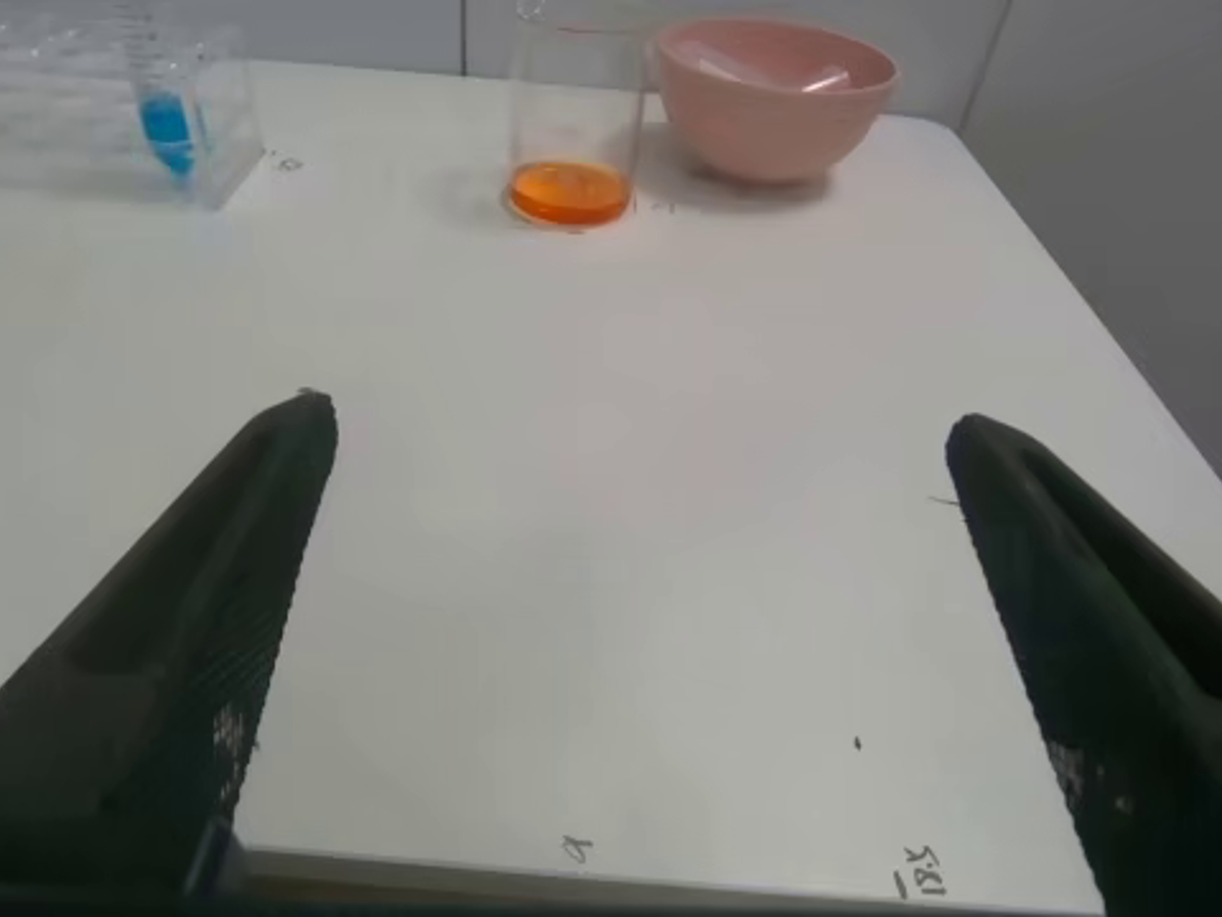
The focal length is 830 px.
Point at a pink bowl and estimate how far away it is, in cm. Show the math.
Position in the image: (767, 131)
Edge pixels: (663, 100), (887, 100)
Span in pixels = 887 − 663 = 224 px
Physical span ≈ 12.9 cm
Distance = focal length × physical span / span in pixels = 830 × 12.9 / 224 = 47.8 cm
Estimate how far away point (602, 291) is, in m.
0.422
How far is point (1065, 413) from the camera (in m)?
0.372
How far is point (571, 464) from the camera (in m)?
0.322
